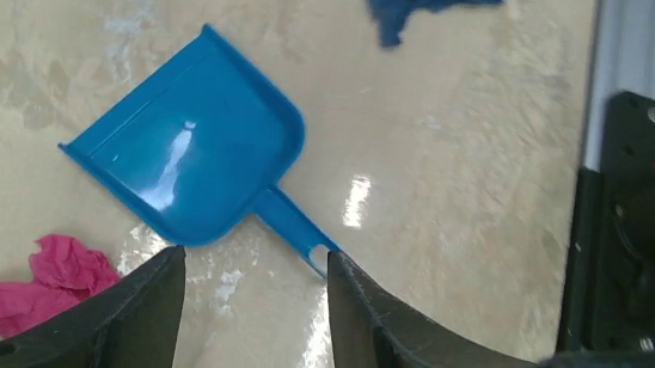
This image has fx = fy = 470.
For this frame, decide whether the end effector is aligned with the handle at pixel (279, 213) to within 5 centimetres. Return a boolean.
False
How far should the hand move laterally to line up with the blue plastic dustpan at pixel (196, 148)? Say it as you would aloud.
Left by five centimetres
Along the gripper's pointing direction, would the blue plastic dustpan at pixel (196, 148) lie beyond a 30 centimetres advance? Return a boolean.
False
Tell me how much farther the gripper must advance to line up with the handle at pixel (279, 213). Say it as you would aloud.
Nine centimetres
